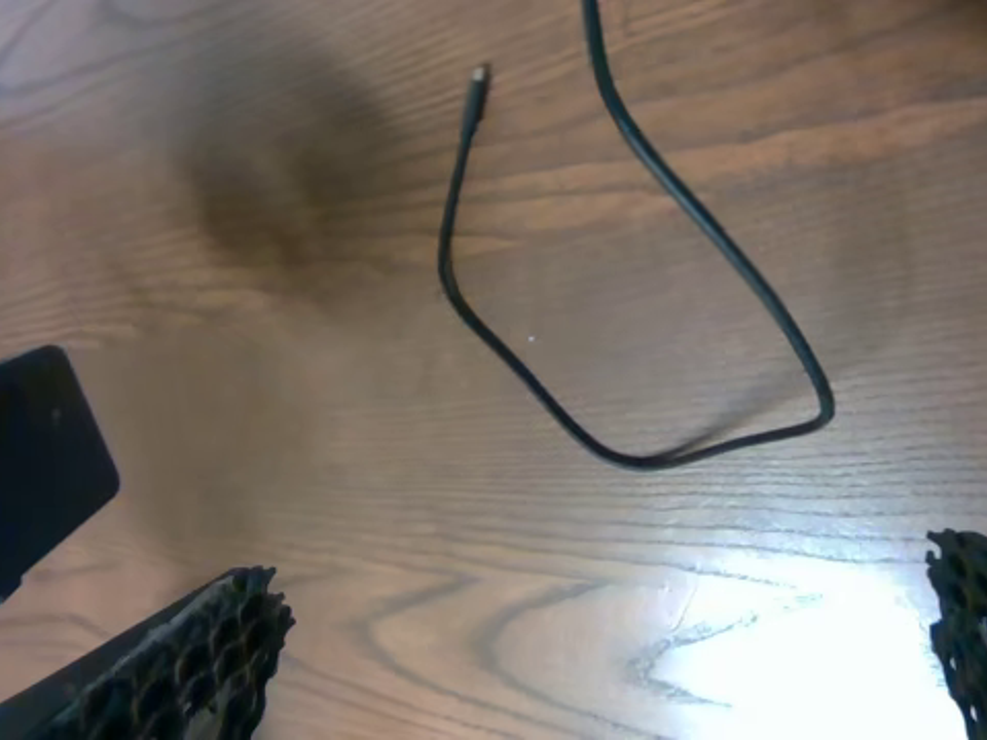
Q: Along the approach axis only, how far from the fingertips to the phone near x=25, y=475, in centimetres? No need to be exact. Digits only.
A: 14
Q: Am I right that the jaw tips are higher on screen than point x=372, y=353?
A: no
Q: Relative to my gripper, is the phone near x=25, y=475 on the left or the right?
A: left
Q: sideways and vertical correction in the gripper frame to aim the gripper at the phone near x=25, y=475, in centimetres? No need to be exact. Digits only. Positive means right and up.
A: -22, -8
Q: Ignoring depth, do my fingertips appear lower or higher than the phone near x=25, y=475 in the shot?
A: lower
